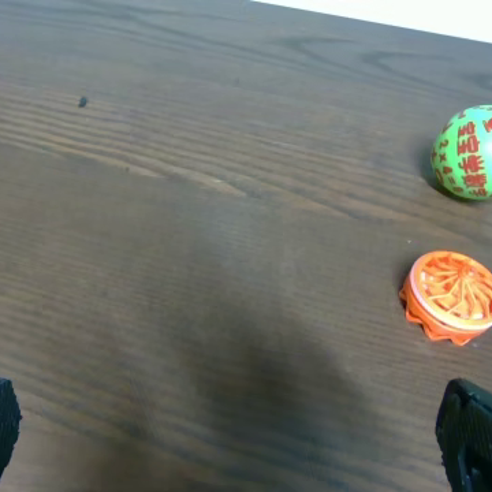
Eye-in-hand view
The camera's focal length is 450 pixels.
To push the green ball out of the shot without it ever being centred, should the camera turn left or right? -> left
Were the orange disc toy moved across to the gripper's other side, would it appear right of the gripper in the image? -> no
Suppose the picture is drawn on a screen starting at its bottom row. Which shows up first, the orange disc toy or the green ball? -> the orange disc toy
